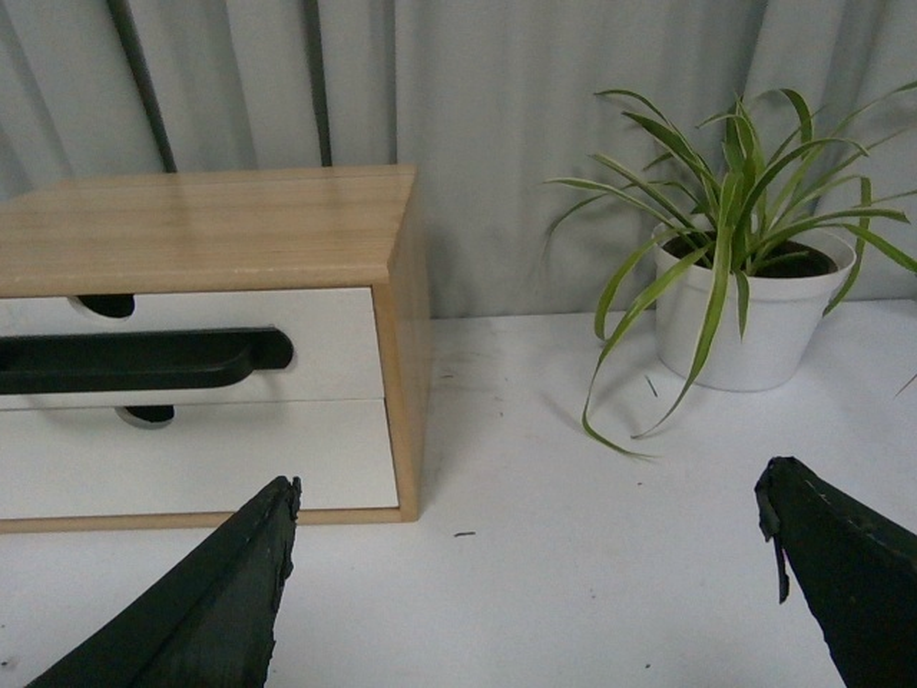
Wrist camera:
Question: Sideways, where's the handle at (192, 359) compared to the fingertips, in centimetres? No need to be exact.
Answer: 17 left

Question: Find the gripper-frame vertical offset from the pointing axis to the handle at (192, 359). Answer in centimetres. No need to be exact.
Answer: 11 down

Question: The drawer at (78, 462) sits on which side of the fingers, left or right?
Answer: left

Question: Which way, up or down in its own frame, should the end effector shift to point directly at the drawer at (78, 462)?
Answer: down

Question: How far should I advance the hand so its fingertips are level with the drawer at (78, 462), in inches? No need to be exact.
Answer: 10

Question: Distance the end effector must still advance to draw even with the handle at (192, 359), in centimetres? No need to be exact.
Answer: 22

